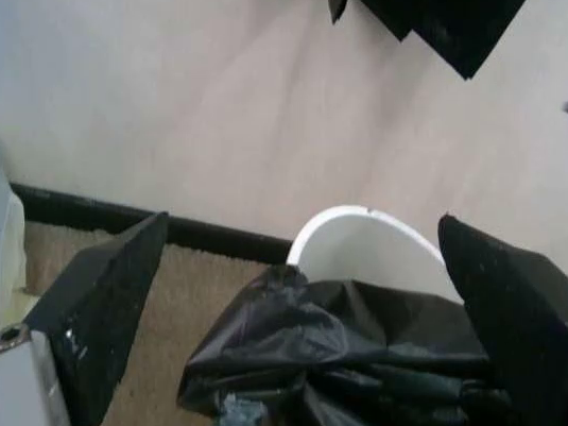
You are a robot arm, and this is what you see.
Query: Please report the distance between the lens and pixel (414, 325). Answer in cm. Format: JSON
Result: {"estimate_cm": 27.6}
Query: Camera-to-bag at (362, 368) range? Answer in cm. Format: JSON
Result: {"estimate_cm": 25.8}
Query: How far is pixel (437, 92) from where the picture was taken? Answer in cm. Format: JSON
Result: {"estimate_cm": 53.5}
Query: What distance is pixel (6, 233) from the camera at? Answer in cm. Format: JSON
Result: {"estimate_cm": 39.5}
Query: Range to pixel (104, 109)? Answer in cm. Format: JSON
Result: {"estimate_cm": 46.6}
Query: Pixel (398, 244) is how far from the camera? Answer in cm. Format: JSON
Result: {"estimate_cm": 43.0}
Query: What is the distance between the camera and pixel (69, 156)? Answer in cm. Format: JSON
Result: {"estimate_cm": 49.7}
